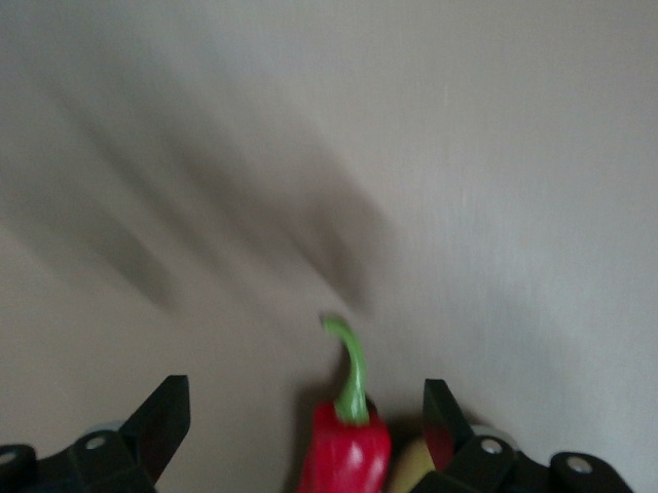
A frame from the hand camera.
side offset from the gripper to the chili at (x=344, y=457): Right 1.6 cm
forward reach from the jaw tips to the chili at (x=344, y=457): 2.4 cm
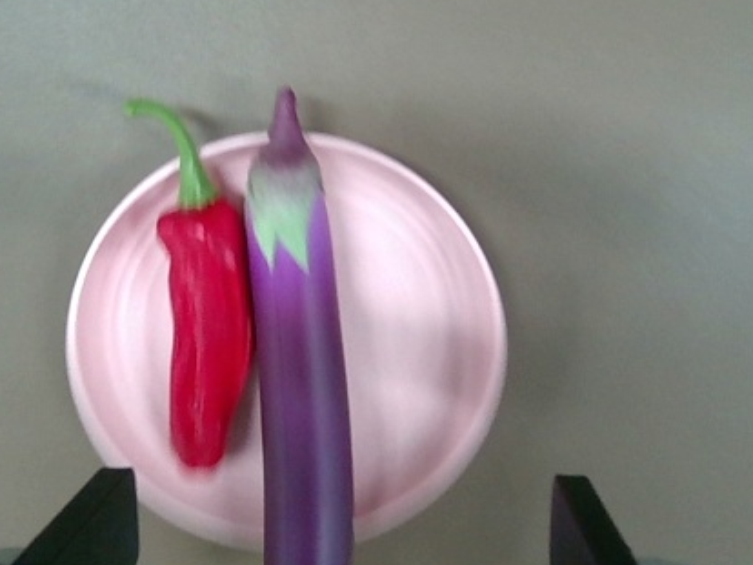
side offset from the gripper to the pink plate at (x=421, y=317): Right 2.5 cm
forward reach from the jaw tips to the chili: 14.3 cm
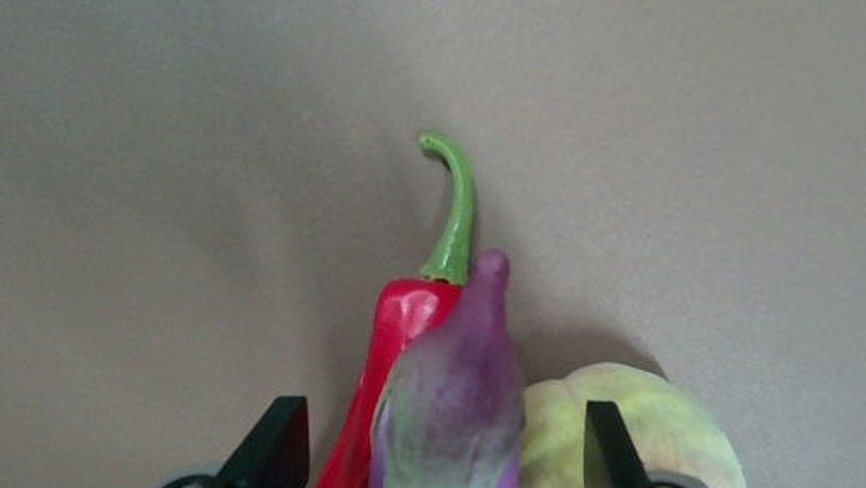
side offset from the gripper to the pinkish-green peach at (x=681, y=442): Right 5.9 cm
